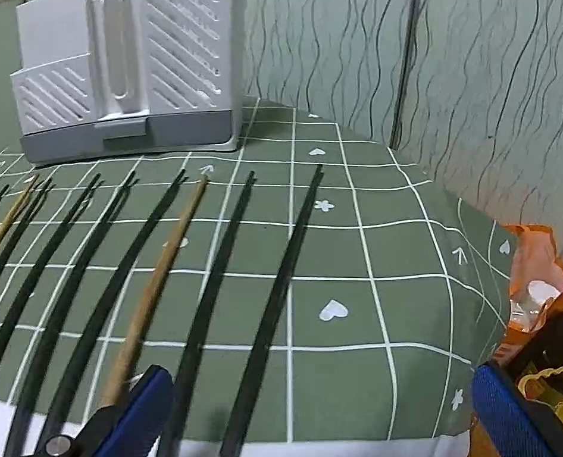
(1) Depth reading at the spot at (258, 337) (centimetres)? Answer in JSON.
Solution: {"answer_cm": 17.4}
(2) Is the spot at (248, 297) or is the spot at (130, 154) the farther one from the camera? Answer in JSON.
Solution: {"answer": "spot at (130, 154)"}
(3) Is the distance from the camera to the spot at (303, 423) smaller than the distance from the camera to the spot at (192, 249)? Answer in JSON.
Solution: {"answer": true}
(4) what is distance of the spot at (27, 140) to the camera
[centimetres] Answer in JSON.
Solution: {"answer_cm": 31.1}
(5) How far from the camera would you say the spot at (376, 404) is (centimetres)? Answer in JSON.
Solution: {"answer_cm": 14.4}
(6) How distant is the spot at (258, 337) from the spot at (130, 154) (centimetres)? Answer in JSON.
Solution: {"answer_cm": 24.8}
